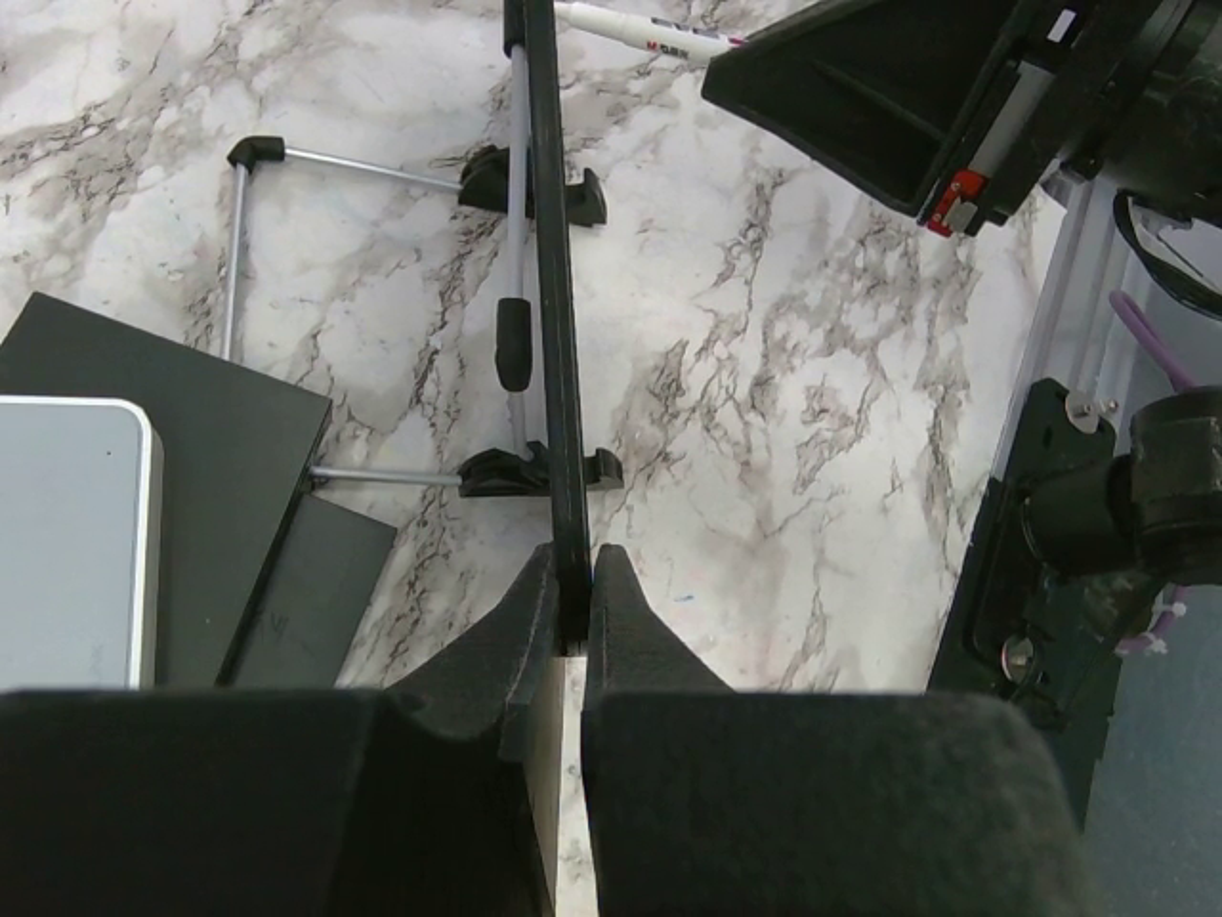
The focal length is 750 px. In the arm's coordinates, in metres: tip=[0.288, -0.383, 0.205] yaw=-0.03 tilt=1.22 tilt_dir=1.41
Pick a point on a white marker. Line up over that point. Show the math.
White marker: at (659, 37)
Spot straight below the gripper: (443, 644)
Offset right in the picture ≈ 0.032 m
Offset up in the picture ≈ 0.179 m
Picture right, in the arm's axes = (cos(yaw), sin(yaw)) = (cos(-0.03), sin(-0.03)) = (1.000, -0.030)
Picture up, in the arm's axes = (-sin(yaw), cos(yaw)) = (0.030, 1.000)
Move = offset right × picture right + offset up × picture up = 0.032 × (1.000, -0.030) + 0.179 × (0.030, 1.000) = (0.037, 0.178) m
New position = tip + move = (0.288, -0.383) + (0.037, 0.178) = (0.325, -0.205) m
Length of the move = √(0.037² + 0.178²) = 0.182 m
Lined up before moving (within 0.02 m)? 0.182 ≥ 0.02, so no
